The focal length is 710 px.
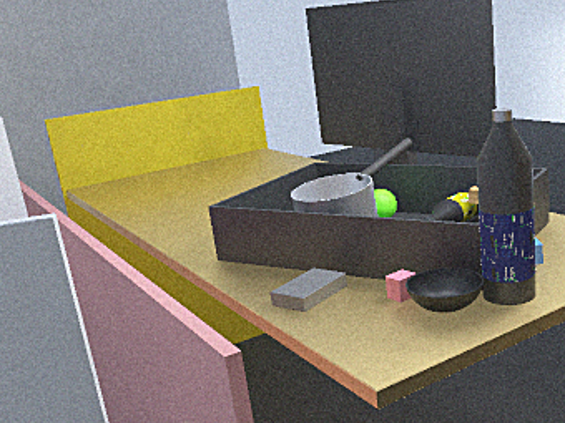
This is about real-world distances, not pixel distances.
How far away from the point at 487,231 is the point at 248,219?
52.9cm

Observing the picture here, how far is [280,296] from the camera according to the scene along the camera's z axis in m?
1.23

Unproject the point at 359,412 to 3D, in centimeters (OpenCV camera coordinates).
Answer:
(24.8, 64.6, 223.1)

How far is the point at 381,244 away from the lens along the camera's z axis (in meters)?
1.27

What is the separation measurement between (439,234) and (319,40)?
2.970ft

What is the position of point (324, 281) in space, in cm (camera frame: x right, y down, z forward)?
(7.6, 12.4, 125.4)

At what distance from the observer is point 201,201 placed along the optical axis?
2067mm

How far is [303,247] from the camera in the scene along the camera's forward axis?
138.3cm

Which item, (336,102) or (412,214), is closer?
(412,214)

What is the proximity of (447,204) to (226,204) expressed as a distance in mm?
471

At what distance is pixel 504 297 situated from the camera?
1.10m

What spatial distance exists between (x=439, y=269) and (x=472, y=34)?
2.058ft

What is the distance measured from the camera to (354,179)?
150.9 centimetres

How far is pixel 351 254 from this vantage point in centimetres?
131.8

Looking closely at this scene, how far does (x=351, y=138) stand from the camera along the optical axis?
193.5 centimetres
